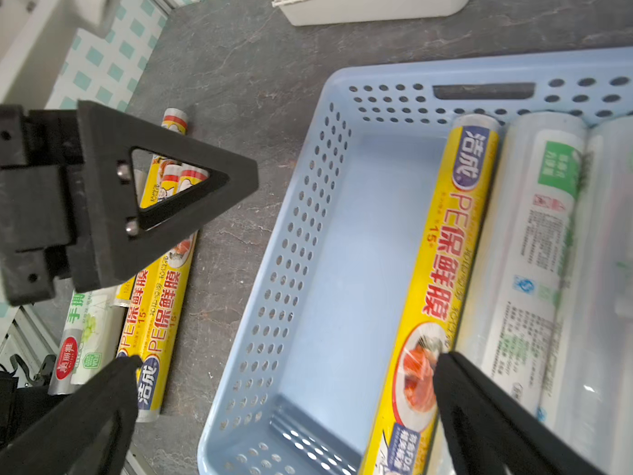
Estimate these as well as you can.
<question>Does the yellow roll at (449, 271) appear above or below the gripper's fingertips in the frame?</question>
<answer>above</answer>
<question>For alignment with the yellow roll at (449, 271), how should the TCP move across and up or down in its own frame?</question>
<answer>123 mm to the right and 55 mm down</answer>
